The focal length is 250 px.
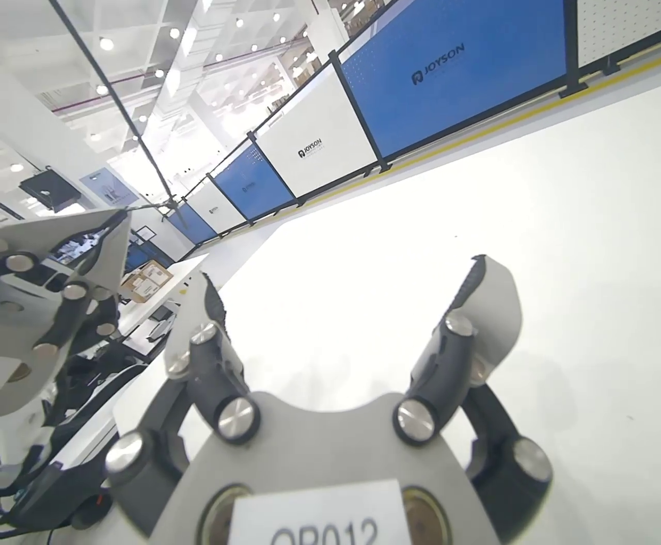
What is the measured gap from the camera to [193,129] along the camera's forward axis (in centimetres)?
561.6

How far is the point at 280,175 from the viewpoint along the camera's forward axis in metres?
2.979

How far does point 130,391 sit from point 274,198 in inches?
123.18

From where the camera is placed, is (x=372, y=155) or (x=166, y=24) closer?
(x=372, y=155)

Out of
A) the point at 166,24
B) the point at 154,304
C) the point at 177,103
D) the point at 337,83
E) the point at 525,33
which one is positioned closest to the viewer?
the point at 154,304

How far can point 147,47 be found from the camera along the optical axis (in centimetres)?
466.0

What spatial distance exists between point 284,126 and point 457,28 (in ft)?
5.436

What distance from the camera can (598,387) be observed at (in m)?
0.127

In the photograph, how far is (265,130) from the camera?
2.617 meters

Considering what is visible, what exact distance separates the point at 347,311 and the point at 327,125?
97.84 inches

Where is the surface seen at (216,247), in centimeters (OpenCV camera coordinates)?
(-206.9, -23.7, 408.4)

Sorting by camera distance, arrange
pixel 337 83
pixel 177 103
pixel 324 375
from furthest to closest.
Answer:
1. pixel 177 103
2. pixel 337 83
3. pixel 324 375

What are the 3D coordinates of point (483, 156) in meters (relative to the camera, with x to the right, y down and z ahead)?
(0.236, -0.165, 0.366)

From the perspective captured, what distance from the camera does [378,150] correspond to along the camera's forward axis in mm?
2327

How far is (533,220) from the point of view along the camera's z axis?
23.1cm

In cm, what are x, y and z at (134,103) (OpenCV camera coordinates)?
(-446.5, -351.3, 510.1)

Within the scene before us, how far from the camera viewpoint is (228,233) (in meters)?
4.376

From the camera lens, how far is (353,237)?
40.8 centimetres

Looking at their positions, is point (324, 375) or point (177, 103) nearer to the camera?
point (324, 375)

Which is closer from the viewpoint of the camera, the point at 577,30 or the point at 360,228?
the point at 360,228

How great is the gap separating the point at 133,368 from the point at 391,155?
8.780 ft

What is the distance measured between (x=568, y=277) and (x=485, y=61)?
2.193 m

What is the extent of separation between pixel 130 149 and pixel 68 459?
6.502 metres
